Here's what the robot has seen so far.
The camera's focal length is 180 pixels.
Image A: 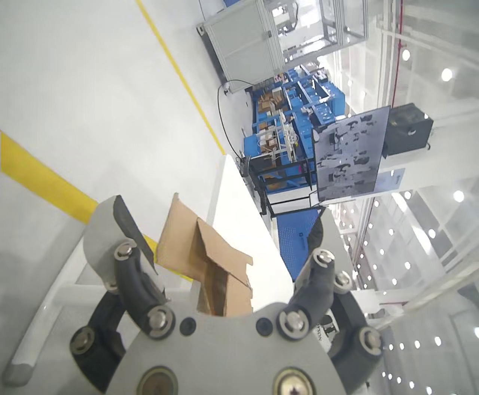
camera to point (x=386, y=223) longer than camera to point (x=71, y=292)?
yes
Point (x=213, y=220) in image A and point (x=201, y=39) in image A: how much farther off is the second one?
2.02 m
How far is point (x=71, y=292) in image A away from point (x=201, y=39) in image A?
3.04 m
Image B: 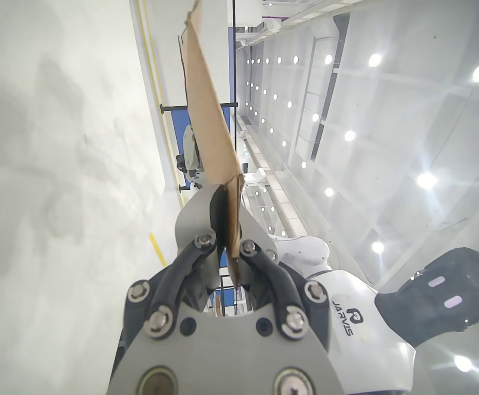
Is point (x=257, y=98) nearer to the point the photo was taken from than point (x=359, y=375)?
no
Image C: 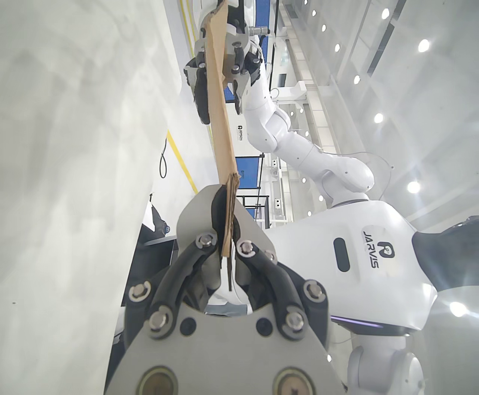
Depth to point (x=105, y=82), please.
0.24 m
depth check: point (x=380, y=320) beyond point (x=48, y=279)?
yes
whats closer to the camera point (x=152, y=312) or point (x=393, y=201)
point (x=152, y=312)
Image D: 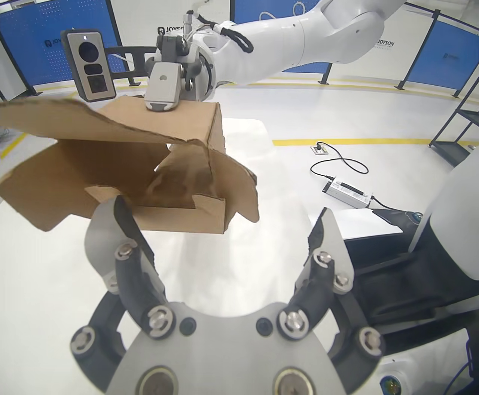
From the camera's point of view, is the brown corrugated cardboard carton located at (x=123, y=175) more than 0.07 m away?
yes
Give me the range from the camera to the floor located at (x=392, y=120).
1.99 m
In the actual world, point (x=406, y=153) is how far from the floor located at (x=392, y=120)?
0.73 m
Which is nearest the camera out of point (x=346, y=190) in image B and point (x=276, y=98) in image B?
point (x=346, y=190) in image B
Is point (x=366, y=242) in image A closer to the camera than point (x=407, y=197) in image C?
no
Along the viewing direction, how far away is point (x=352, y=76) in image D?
2.77 m
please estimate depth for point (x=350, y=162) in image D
1.44 m
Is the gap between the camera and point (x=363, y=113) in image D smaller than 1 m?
no
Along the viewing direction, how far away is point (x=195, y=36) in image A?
2.14 m
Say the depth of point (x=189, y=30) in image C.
2.30 m
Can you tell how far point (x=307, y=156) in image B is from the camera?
5.58 m
